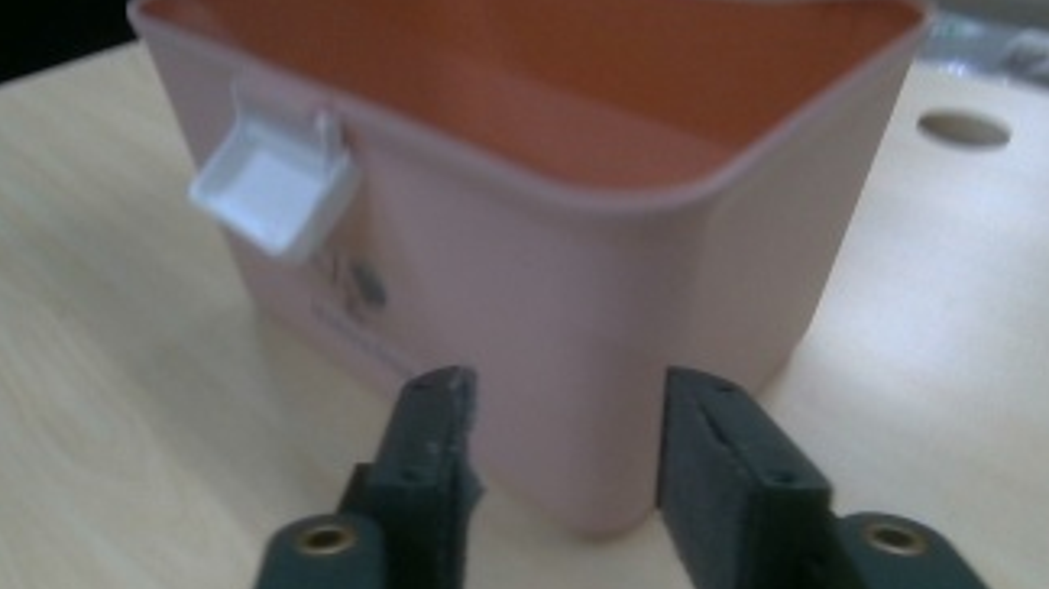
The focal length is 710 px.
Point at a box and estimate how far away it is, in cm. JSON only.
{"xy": [594, 312], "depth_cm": 15.7}
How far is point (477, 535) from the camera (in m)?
0.23
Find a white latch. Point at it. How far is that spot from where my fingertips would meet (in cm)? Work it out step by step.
Where the fingertips would meet: pixel (556, 415), depth: about 11.2 cm
White latch: pixel (276, 182), depth: about 19.0 cm
Ahead = object depth - fingertip depth = 19.0 - 11.2 = 7.8 cm
Right of the fingertips: about -6.9 cm
Down from the fingertips: about -5.8 cm
Distance = sqrt(ahead^2 + right^2 + down^2) = sqrt(7.8^2 + (-6.9)^2 + (-5.8)^2) = 11.9 cm
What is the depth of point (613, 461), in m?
0.19
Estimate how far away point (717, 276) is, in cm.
16.4
